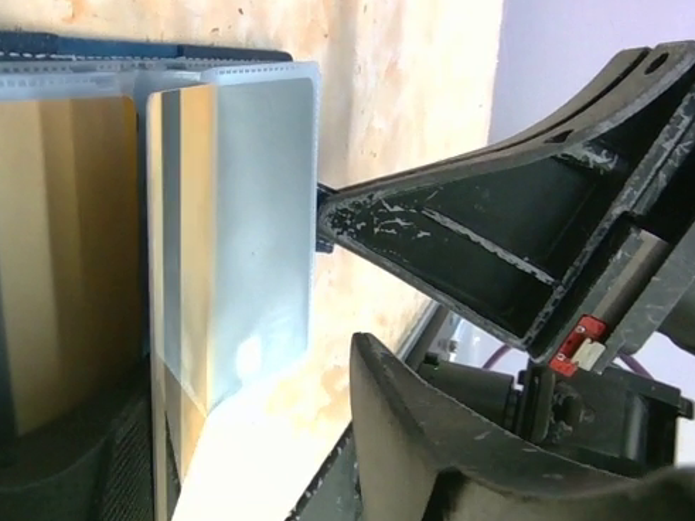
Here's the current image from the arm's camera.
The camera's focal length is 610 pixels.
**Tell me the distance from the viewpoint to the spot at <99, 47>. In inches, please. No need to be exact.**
About 5 in

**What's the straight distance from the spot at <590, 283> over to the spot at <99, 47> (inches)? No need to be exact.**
About 6 in

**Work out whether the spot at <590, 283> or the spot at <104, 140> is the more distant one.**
The spot at <590, 283>

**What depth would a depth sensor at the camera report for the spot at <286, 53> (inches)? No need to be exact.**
About 8 in

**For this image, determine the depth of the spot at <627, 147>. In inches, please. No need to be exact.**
About 8 in

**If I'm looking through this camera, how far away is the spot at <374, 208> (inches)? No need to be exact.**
About 8 in

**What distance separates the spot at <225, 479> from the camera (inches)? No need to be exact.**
About 8 in

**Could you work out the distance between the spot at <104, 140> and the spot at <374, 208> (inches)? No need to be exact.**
About 4 in

